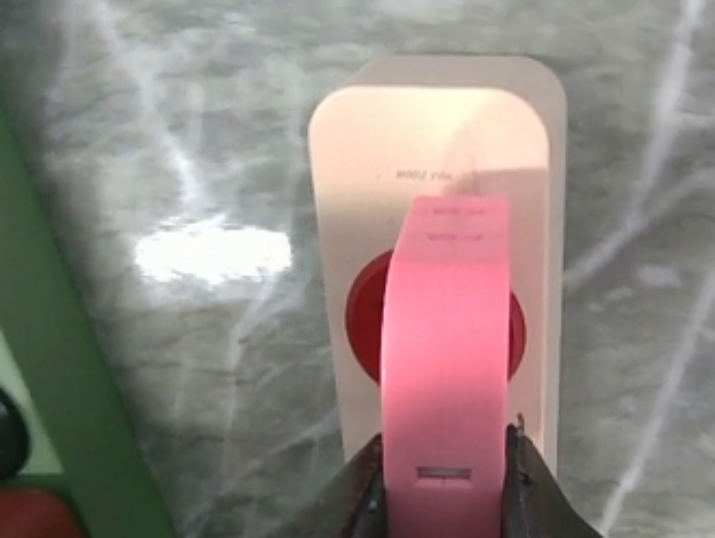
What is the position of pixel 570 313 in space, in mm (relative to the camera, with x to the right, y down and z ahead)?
(49, 10, 193)

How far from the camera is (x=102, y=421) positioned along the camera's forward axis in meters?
0.24

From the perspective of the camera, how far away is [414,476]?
117 millimetres

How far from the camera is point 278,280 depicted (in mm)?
215

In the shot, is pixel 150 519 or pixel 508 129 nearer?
pixel 508 129

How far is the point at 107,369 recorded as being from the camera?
24.3cm

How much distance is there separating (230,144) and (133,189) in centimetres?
3.0

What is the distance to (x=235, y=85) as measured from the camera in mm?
198

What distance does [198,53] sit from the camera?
198mm

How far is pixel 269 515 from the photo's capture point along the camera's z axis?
248mm

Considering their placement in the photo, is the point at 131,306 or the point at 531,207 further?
the point at 131,306

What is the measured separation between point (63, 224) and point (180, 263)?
0.03m

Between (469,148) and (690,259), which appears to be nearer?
(469,148)

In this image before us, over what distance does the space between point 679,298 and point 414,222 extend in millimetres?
83

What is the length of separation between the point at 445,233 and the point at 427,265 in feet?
0.04

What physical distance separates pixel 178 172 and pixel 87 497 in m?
0.09

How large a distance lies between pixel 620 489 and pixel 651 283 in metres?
0.06

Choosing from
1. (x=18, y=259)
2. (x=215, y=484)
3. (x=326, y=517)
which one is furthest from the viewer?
(x=215, y=484)

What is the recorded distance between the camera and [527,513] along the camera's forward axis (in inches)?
4.01

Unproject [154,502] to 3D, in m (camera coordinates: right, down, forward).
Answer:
(-0.059, 0.069, 0.256)

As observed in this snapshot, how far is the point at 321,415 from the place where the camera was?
228mm

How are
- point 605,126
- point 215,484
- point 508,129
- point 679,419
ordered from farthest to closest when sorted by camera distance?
1. point 215,484
2. point 679,419
3. point 605,126
4. point 508,129

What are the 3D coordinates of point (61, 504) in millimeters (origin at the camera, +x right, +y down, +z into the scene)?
(-74, 59, 221)
